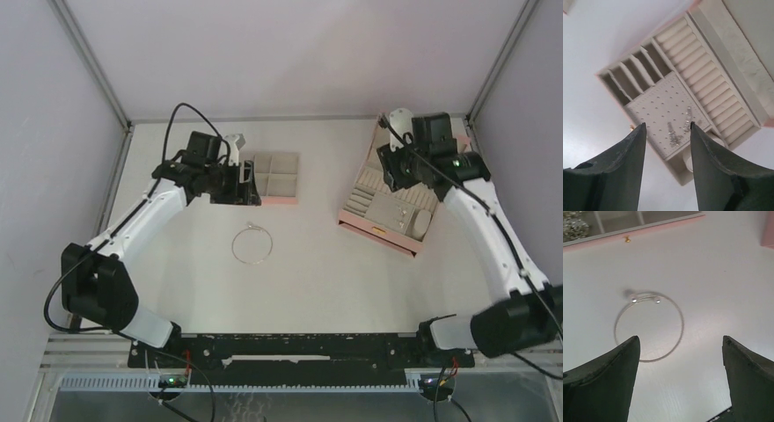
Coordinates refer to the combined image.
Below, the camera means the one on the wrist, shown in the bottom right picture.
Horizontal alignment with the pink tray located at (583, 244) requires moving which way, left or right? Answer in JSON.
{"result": "left"}
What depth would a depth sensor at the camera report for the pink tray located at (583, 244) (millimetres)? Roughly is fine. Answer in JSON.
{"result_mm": 222}
